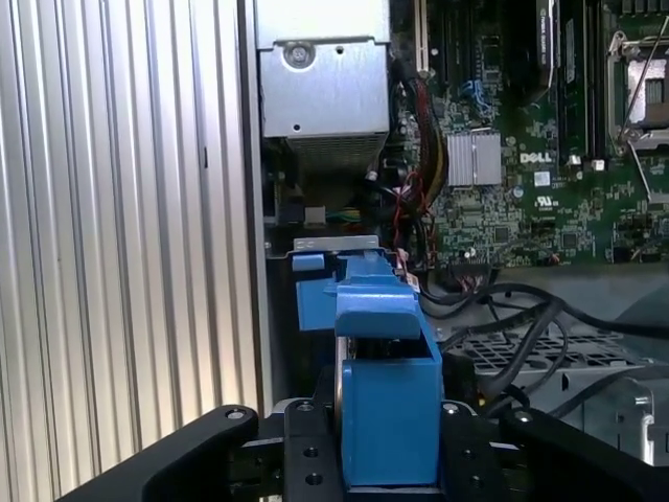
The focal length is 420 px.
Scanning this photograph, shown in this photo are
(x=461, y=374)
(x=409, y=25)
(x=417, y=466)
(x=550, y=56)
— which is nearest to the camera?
(x=417, y=466)

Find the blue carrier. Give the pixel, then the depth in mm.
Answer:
(389, 419), 95 mm

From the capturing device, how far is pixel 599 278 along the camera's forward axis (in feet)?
1.201

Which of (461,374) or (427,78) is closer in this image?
(461,374)

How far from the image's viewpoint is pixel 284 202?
235mm

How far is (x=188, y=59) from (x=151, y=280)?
0.645 feet

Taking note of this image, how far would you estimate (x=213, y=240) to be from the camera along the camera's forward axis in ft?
1.194

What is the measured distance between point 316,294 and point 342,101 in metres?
0.097

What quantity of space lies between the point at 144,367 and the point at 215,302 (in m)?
0.086

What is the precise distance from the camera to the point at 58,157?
14.08 inches

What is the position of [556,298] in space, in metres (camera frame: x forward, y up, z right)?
(0.361, -0.037, 0.196)

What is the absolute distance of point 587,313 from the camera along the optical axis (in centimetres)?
36.5

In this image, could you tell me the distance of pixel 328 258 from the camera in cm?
21.7

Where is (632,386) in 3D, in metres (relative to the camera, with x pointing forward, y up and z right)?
(0.226, -0.072, 0.165)

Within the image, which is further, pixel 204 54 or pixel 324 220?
pixel 204 54

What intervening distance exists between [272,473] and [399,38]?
33.7 cm

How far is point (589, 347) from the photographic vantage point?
1.039 ft

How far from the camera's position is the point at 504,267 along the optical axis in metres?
0.354
